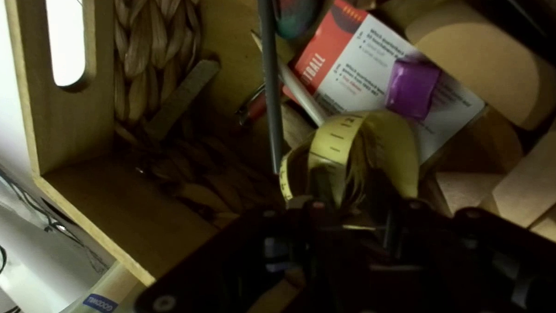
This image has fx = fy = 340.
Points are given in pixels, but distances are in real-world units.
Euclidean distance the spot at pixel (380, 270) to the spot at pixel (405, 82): 3.9 inches
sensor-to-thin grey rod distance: 7.4 inches
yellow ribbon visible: 1
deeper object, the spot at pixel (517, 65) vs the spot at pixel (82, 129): The spot at pixel (82, 129)
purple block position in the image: (412, 89)
